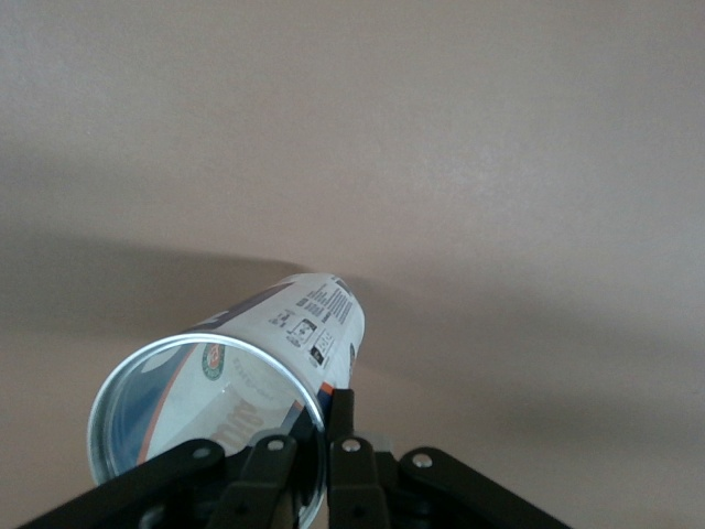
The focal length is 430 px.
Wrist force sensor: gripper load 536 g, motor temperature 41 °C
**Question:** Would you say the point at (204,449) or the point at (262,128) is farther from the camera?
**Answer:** the point at (262,128)

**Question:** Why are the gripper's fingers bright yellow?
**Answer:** The gripper's fingers are black, not yellow.

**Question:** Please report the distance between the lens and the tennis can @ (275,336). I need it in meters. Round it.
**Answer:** ~0.15 meters

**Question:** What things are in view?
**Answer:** A clear can with a printed label and a metal rim, black gripper fingers with screws, and a plain beige surface.

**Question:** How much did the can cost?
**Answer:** Can't tell from the photo.

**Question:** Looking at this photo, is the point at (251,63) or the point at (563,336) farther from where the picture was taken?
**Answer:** the point at (563,336)

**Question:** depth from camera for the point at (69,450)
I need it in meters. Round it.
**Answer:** ~0.35 meters

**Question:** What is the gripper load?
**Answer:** 536 g

